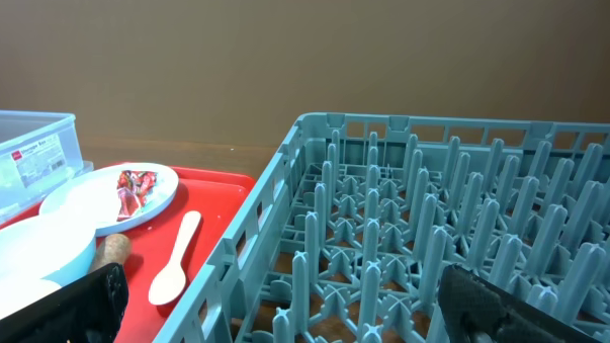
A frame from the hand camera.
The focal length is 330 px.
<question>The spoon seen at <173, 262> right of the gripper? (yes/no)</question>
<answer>No</answer>
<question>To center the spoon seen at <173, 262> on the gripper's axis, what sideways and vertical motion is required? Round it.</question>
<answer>5 in left / 7 in down</answer>
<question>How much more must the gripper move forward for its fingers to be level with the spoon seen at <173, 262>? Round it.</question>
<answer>8 in</answer>
